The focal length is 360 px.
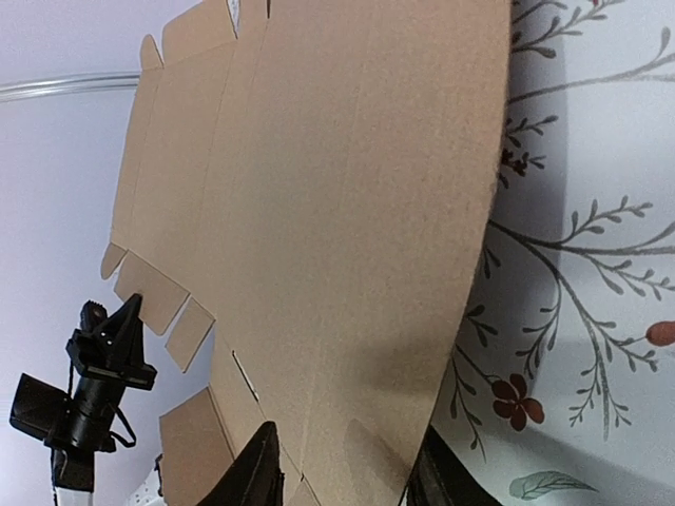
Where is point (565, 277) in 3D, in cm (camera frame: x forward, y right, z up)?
(7.4, 5.4, -0.6)

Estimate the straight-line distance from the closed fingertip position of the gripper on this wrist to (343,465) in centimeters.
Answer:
3.0

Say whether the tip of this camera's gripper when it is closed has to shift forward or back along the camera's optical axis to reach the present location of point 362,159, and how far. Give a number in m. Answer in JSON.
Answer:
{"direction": "forward", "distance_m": 0.025}

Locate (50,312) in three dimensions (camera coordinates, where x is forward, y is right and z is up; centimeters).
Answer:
(53.4, -56.0, -11.9)

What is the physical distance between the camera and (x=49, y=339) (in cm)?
52.3

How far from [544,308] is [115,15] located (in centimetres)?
76.7

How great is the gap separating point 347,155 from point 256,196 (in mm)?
92

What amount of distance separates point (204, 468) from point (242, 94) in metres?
0.270

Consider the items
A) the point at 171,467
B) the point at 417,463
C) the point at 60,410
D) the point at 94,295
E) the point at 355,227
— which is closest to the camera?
the point at 417,463

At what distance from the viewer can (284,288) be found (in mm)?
167

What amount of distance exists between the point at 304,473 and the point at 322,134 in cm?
14.6

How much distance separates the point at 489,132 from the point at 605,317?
5.0 centimetres

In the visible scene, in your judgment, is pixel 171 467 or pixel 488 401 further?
pixel 171 467

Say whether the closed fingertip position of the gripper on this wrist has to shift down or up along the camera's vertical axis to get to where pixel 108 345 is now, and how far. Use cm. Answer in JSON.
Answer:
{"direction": "down", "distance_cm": 5.3}

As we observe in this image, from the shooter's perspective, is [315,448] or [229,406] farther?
[229,406]

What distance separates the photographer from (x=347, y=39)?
13.1 cm

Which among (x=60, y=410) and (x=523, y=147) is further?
(x=60, y=410)

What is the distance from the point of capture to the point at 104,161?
63.6 cm

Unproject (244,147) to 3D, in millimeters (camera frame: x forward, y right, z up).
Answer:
(228, -63, 70)

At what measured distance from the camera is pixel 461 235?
0.082m

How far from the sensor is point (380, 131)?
0.111 metres

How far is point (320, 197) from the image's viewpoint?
0.468ft

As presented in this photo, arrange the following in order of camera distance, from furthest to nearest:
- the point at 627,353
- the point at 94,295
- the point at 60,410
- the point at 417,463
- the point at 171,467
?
1. the point at 94,295
2. the point at 60,410
3. the point at 171,467
4. the point at 417,463
5. the point at 627,353

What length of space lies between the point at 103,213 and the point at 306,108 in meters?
0.651

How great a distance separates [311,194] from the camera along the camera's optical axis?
15.0 cm

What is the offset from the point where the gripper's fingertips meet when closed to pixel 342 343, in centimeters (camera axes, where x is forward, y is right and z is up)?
(2.8, 0.0, 2.1)

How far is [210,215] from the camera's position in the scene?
276 mm
